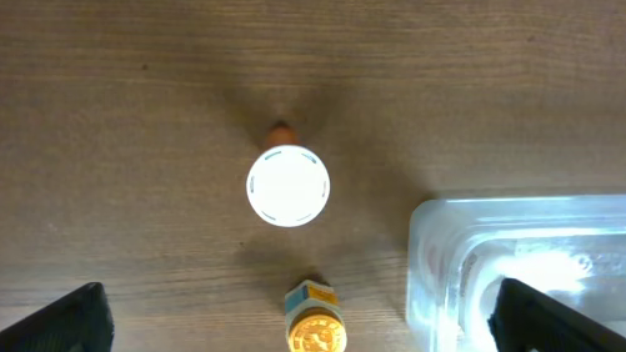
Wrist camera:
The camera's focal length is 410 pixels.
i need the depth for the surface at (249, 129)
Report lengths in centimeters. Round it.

30

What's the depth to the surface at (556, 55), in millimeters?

305

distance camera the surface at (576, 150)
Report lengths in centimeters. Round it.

32

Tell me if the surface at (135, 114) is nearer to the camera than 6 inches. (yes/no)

No.

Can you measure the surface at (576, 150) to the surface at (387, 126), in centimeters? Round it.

15

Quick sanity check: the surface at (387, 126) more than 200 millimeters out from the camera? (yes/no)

Yes.

